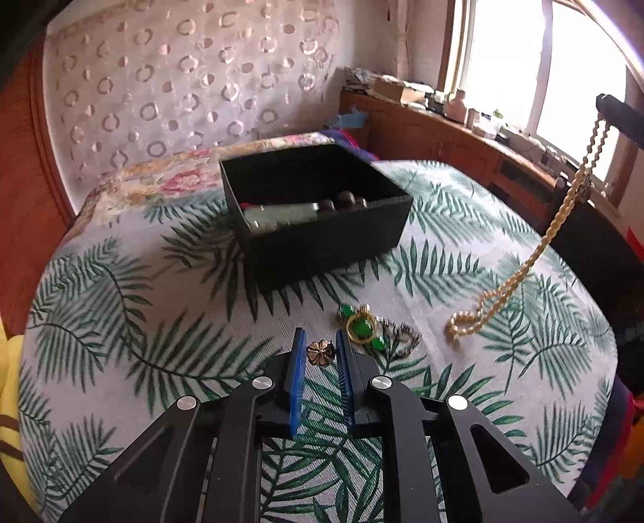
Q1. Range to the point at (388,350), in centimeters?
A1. 15.1 cm, roughly.

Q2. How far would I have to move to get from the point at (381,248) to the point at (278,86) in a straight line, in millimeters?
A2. It's about 1985 mm.

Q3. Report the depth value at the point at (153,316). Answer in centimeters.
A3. About 15.1 cm from the camera.

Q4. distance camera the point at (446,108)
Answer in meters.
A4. 1.235 m.

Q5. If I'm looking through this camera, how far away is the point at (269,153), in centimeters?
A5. Estimated at 21.9 cm.

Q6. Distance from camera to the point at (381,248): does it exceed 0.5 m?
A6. Nope

